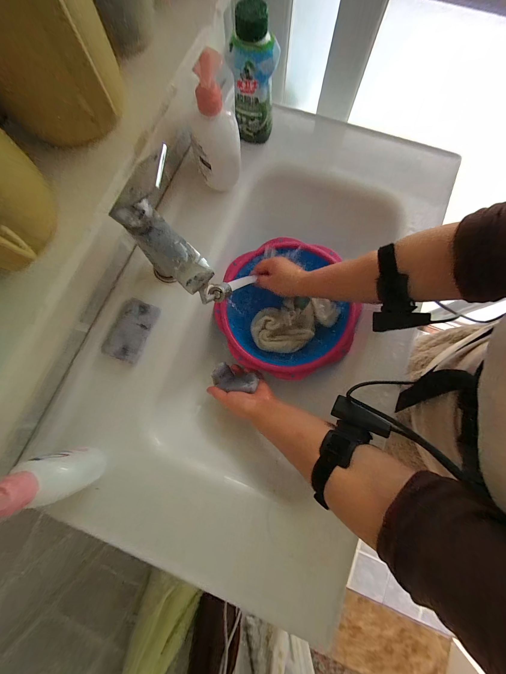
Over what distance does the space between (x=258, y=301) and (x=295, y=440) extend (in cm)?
25.7

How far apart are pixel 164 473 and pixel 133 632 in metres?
0.541

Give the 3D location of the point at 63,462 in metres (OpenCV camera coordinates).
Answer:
(-0.228, 0.151, 0.288)

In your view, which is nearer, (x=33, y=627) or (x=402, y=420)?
(x=402, y=420)

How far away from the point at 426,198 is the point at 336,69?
0.394 meters

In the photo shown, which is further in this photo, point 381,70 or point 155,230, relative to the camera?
point 381,70

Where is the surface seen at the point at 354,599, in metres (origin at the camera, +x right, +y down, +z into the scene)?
(0.436, 1.127, 1.032)

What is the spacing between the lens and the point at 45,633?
19.35 inches

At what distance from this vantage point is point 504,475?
178 millimetres

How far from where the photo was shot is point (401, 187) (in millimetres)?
506

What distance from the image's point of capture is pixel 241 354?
44.7 cm

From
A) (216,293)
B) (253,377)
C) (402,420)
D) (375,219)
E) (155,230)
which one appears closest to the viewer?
(155,230)

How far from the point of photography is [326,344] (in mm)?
460

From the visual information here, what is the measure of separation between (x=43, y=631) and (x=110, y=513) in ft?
1.516

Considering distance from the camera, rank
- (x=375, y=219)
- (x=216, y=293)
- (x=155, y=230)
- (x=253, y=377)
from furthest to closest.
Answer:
(x=375, y=219), (x=253, y=377), (x=216, y=293), (x=155, y=230)

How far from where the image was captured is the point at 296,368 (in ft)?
1.425

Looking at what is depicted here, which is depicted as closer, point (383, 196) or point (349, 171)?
point (383, 196)

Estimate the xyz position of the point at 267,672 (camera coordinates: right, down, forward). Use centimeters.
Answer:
(3.4, 76.9, 55.0)

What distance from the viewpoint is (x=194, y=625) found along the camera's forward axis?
647 mm

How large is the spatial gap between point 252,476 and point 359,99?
2.844ft

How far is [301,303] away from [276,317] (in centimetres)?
5.5

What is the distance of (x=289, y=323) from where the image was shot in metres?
0.463

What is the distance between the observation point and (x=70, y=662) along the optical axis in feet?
1.537
